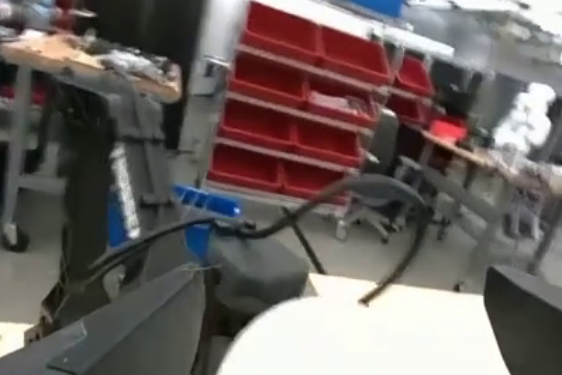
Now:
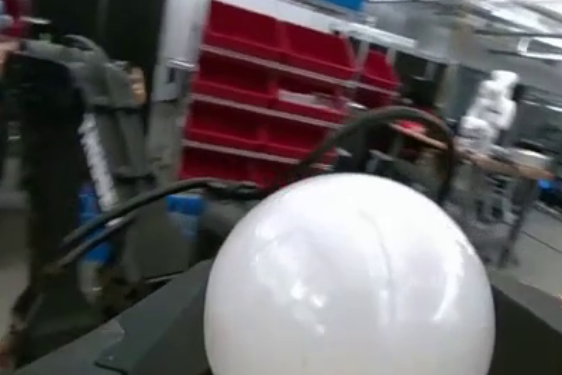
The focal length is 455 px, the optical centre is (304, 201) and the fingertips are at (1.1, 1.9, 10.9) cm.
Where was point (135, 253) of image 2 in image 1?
[147, 274]
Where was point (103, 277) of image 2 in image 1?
[122, 288]
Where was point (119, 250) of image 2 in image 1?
[136, 269]
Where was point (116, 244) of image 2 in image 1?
[134, 263]
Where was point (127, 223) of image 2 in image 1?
[143, 246]
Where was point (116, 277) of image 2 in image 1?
[129, 288]
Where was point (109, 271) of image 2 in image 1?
[126, 284]
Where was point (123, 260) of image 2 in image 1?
[138, 278]
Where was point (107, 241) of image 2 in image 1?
[124, 264]
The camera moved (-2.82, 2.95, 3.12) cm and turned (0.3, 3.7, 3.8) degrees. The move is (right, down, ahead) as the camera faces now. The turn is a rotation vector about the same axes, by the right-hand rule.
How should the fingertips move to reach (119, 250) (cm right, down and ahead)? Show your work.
Same point in image 1: (136, 269)
Lens distortion: small
With the camera's turn undone = (136, 269) rotated by (-0.3, -3.7, -3.8) degrees = (107, 286)
Shift in y = 286 - 250 = 36 px
Pixels from centre = 286 - 201 = 85 px
Depth = (focal length × move down - pixels from centre × move ahead) / shift = (455 × 2.95 - 85 × 3.12) / 36 = (1342.25 - 265.2) / 36 = 1077.05 / 36 = 29.9 cm
Right of the camera = (x - centre x) × depth / focal length = (119 - 304) × 29.9 / 455 = -12.2 cm
Down from the camera = (y - centre y) × depth / focal length = (250 - 201) × 29.9 / 455 = 3.2 cm
Offset = (right, down, depth) - fingertips = (-12.2, 3.2, 29.9) - (1.1, 1.9, 10.9) = (-13.3, 1.3, 19.0) cm
If I closed now, would that point be between the fingertips? no
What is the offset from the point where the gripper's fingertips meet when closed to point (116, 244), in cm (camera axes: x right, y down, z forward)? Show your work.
Same point in image 1: (134, 263)
Lens distortion: small
With the camera's turn undone = (134, 263) rotated by (-0.3, -3.7, -3.8) degrees = (104, 280)
Shift in y = 280 - 244 = 36 px
Pixels from centre = 280 - 201 = 79 px
Depth = (focal length × move down - pixels from centre × move ahead) / shift = (455 × 2.95 - 79 × 3.12) / 36 = (1342.25 - 246.48) / 36 = 1095.77 / 36 = 30.4 cm
Right of the camera = (x - centre x) × depth / focal length = (116 - 304) × 30.4 / 455 = -12.6 cm
Down from the camera = (y - centre y) × depth / focal length = (244 - 201) × 30.4 / 455 = 2.9 cm
Offset = (right, down, depth) - fingertips = (-12.6, 2.9, 30.4) - (1.1, 1.9, 10.9) = (-13.7, 1.0, 19.5) cm
If I closed now, would that point be between the fingertips? no
